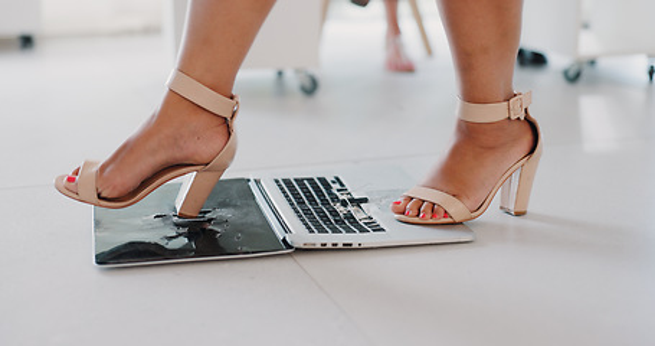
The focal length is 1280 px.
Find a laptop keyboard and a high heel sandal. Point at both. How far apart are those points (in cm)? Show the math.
Laptop keyboard: at (327, 205), depth ≈ 160.3 cm
High heel sandal: at (163, 176), depth ≈ 149.0 cm
Gap in the image plane ≈ 19.4 cm
Depth gap = 160.3 - 149.0 = 11.3 cm
Total distance = √(gap in the image plane² + depth gap²) = √(19.4² + 11.3²) = 22.5 cm
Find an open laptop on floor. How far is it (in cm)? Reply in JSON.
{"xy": [267, 219], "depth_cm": 155.6}
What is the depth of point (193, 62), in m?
1.459
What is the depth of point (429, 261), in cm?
146.0
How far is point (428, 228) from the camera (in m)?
1.536
